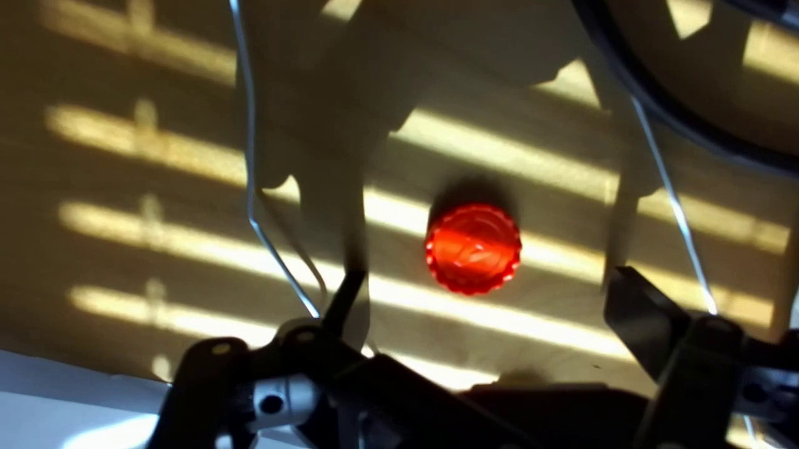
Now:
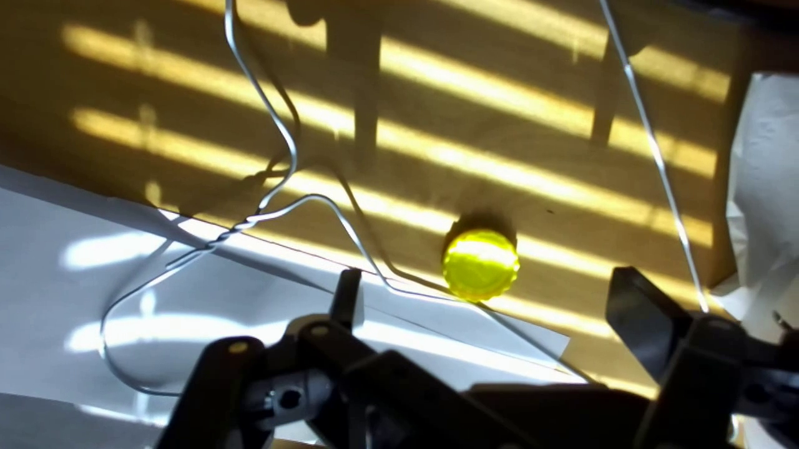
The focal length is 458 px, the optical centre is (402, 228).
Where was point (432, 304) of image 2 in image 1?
out of view
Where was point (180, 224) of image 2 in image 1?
hidden
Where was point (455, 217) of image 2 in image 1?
[494, 377]
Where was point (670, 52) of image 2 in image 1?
[729, 208]
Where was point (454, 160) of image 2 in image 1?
[494, 321]
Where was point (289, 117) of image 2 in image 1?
[314, 286]
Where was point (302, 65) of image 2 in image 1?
[329, 233]
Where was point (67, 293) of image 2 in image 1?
out of view
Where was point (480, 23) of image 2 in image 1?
[526, 186]
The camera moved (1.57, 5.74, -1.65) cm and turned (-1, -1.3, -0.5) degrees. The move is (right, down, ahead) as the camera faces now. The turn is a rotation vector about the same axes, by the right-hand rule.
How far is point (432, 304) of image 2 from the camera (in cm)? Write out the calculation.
Match in image 1: out of view, so can't triangulate
Depth by eye ≈ 19.8 cm
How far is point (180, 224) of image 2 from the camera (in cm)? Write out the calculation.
Match in image 1: hidden, so can't triangulate
Depth by eye ≈ 17.8 cm
